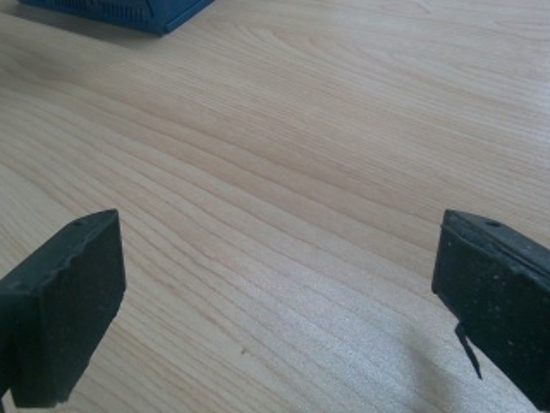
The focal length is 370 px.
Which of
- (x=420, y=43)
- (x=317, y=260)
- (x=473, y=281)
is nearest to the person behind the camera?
(x=473, y=281)

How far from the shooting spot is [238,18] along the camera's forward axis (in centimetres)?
28.0

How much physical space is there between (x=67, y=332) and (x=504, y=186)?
157 millimetres

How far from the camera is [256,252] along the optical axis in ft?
0.49

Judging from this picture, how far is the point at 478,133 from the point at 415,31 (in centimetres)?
9.3

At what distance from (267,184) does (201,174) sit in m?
0.03

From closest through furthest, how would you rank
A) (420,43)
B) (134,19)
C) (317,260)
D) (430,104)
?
(317,260) < (430,104) < (420,43) < (134,19)

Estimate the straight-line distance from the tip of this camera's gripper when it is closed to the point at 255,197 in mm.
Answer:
56

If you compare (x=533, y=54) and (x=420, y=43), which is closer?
(x=533, y=54)

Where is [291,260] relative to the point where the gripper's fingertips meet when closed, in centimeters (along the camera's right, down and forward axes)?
(0.6, 1.4, 3.2)

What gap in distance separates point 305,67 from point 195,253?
134 millimetres

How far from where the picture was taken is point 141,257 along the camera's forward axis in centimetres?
15.5

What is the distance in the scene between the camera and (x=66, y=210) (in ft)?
0.59

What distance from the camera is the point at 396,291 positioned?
13.2cm

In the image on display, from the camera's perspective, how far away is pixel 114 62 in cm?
26.7

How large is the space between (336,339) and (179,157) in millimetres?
119

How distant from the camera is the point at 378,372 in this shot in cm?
11.7

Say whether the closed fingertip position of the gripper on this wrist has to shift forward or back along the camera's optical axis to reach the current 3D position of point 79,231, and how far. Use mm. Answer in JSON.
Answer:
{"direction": "back", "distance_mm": 35}

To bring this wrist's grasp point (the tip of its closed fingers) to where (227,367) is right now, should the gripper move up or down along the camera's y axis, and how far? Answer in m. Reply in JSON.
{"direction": "down", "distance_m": 0.047}

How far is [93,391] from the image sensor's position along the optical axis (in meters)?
0.12

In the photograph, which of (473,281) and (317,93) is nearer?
(473,281)

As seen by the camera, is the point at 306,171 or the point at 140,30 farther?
the point at 140,30

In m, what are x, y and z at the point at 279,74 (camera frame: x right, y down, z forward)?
(0.002, -0.079, 0.224)

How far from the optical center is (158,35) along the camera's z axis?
282 mm

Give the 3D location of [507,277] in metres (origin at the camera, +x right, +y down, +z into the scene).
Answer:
(0.043, 0.013, 0.072)

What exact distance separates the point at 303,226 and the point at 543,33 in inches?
6.81

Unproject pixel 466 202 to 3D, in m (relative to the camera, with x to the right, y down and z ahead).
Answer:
(0.074, -0.002, 0.150)
